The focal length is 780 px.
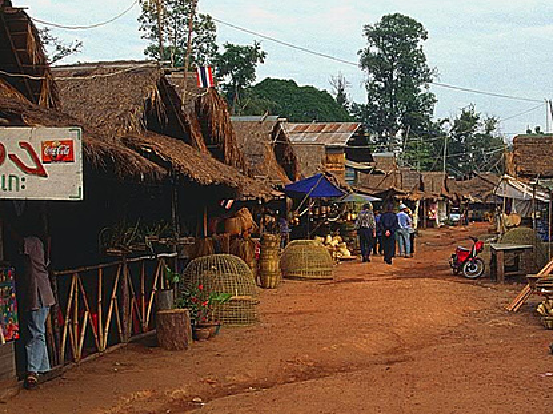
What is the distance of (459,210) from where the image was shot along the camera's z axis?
61895 millimetres

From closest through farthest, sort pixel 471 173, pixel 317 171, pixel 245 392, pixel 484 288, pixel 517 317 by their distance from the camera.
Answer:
pixel 245 392, pixel 517 317, pixel 484 288, pixel 317 171, pixel 471 173

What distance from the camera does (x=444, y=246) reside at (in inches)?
1363

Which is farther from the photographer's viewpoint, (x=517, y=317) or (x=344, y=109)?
(x=344, y=109)

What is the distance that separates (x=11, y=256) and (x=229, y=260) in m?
6.28

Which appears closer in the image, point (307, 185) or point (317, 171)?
point (307, 185)

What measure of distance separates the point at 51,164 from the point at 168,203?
7.75 meters

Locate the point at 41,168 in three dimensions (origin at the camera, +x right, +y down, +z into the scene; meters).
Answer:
(-1.96, -0.32, 6.75)

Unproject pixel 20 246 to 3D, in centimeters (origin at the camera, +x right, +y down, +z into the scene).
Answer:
(-277, 44, 874)

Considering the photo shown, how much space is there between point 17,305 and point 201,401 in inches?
90.7

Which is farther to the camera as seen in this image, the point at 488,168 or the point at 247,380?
the point at 488,168

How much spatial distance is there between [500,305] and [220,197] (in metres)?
6.25

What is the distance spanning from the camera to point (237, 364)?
1060 cm

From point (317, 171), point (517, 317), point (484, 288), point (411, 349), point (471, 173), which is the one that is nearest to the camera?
point (411, 349)

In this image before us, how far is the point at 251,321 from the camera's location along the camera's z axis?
44.7 feet

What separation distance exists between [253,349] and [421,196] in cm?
3284

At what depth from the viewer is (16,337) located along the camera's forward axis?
843 cm

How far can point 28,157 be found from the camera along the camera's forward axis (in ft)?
22.1

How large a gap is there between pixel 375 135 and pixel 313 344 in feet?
206

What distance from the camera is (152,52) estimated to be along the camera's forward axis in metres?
37.1

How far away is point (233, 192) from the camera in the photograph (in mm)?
16001

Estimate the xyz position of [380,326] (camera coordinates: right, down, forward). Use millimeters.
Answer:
(1785, 2061, 13374)

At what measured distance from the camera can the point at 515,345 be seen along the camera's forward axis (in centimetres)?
1164
